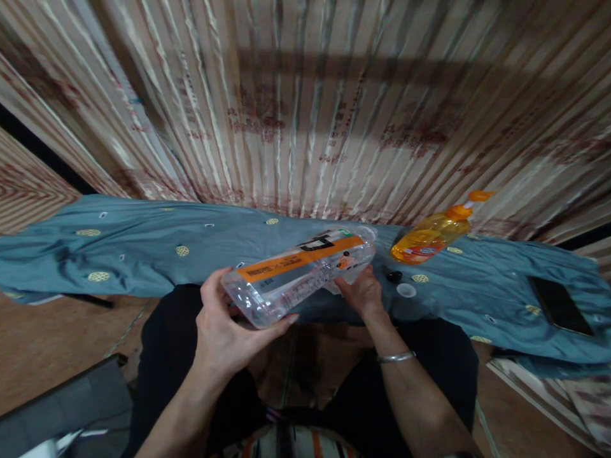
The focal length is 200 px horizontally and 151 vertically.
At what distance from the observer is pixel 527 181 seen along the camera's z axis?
88.7 cm

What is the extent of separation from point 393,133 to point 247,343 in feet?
2.84

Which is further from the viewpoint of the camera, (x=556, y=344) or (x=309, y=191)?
(x=309, y=191)

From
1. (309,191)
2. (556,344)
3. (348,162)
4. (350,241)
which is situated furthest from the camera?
(309,191)

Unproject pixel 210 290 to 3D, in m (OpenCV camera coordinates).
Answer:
(-0.098, 0.085, 0.208)

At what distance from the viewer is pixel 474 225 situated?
1.06 metres

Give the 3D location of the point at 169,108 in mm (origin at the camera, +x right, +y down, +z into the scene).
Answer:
(-522, -614, 810)

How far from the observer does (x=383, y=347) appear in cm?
30.4

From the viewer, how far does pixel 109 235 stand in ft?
1.70

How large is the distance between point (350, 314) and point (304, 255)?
29.3 cm

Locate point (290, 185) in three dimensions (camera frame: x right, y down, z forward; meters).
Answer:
(-0.068, -0.270, 0.968)

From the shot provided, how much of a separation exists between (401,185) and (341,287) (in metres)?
0.72

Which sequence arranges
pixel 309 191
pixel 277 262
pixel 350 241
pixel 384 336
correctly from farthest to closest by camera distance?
pixel 309 191, pixel 384 336, pixel 350 241, pixel 277 262

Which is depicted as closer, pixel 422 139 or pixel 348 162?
pixel 422 139

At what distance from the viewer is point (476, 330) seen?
413 millimetres

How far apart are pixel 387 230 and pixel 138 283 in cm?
66.2

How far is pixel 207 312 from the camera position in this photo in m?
0.20

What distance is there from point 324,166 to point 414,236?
55.4 cm

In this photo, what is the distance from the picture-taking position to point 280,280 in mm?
202

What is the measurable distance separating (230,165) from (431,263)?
0.96 meters

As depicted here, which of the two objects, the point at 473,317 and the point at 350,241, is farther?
the point at 473,317

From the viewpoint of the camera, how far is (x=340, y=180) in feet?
2.98

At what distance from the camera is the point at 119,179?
1.09 meters
